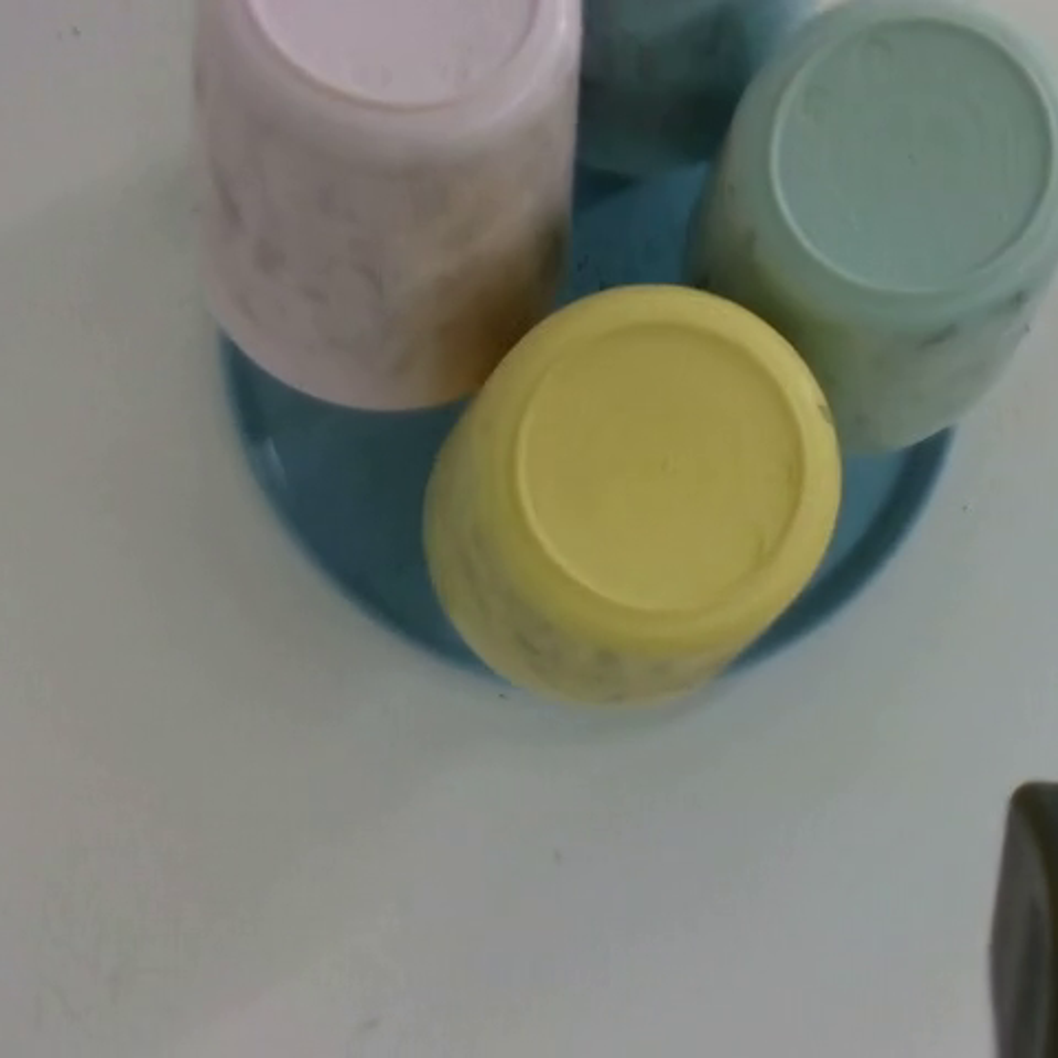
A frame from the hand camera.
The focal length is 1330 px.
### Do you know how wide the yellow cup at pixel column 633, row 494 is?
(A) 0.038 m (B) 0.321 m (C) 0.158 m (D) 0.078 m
D

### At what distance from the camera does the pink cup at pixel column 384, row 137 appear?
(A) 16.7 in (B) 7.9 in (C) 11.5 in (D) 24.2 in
B

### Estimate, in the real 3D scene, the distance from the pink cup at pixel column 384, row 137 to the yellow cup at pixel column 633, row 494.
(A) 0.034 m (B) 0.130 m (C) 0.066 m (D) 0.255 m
C

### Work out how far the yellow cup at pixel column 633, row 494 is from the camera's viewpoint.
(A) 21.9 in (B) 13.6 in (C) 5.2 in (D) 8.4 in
D

